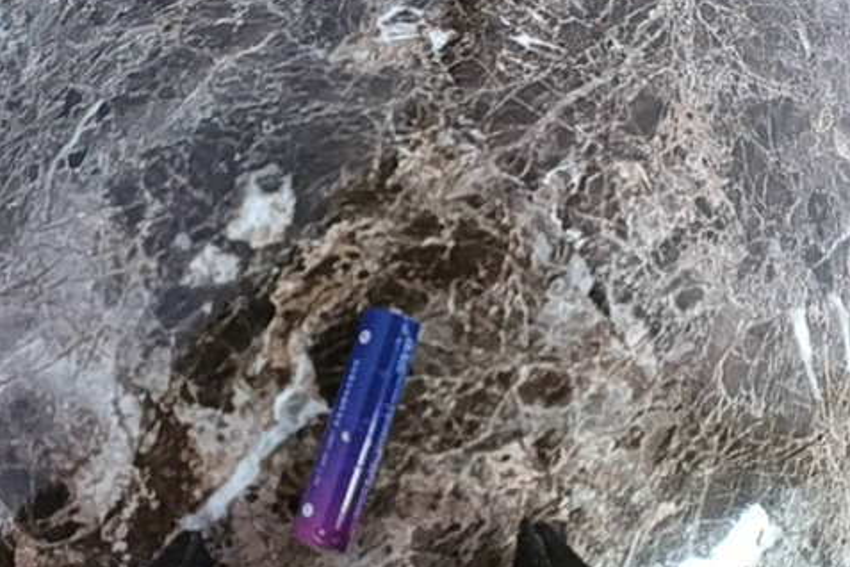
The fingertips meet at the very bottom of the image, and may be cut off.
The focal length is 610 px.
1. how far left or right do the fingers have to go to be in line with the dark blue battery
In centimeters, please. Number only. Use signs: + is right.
-0.1
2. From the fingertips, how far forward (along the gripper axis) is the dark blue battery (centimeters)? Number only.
1.5
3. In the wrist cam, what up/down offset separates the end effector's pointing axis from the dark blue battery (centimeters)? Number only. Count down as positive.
-1.9
